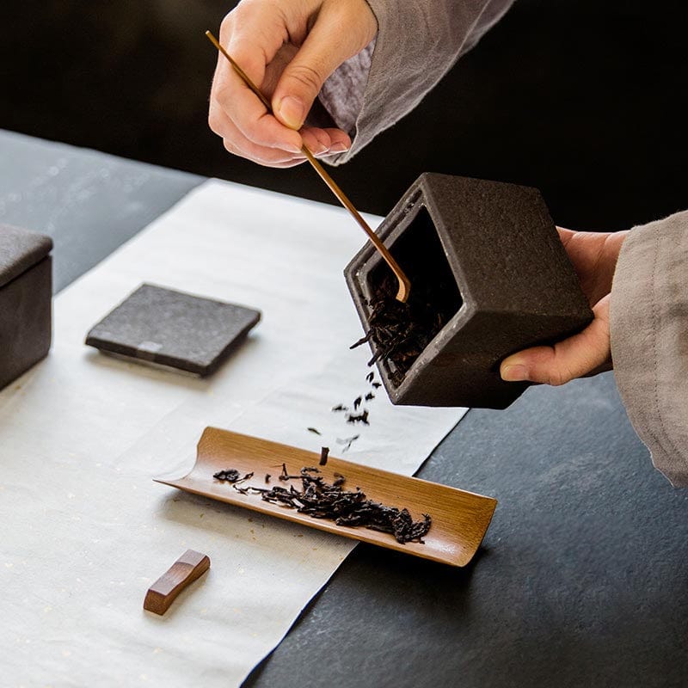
[request] Width of the small wooden rest please. In inches, please. Leave out the unit.
[reply] 0.5
[request] From the image, estimate how long the bamboo tea scoop tray really is. In inches, please. Leave out the unit.
[reply] 6.8
[request] Distance between the square pottery tea caddy seen at (x=469, y=286) and the small wooden rest seen at (x=175, y=580) please
In inches, please. Leave out the unit.
[reply] 7.8
